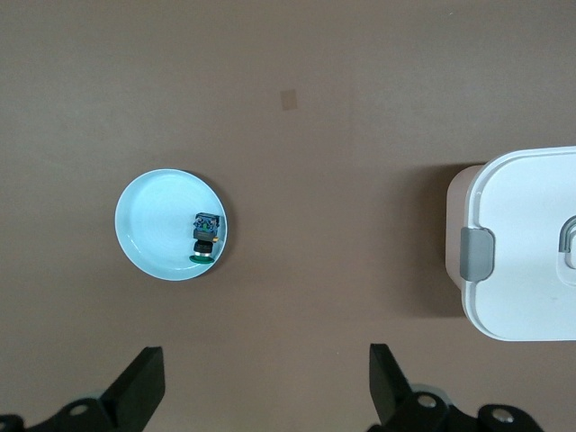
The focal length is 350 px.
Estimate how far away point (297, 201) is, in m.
0.564
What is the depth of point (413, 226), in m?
0.563
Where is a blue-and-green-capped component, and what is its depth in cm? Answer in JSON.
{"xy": [205, 236], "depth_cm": 55.0}
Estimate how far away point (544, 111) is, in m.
0.521
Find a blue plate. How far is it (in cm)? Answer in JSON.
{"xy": [157, 224], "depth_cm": 57.7}
